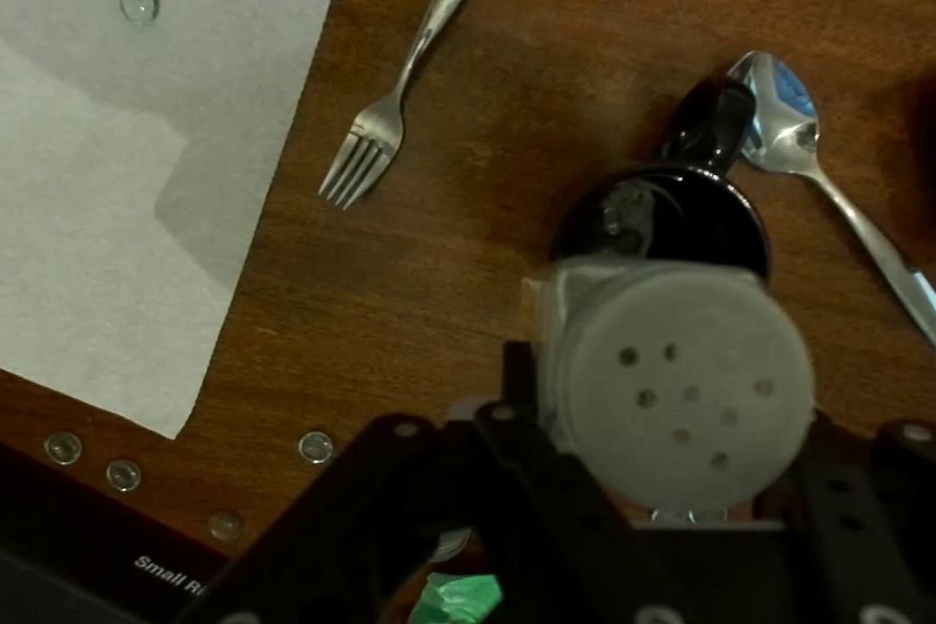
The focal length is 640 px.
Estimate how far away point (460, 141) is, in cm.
31.5
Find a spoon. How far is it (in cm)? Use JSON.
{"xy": [778, 150], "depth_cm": 29.8}
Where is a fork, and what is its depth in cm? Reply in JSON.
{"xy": [373, 139], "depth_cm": 31.2}
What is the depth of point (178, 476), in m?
0.362
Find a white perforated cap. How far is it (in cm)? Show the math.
Pixel: (682, 388)
Endpoints: (551, 388), (813, 388)
Apparent size = 813 - 551 = 262 px
Physical size ≈ 4.9 cm
Depth = focal length * physical size / apparent size = 640 * 4.9 / 262 = 12.0 cm
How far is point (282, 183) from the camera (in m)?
0.322
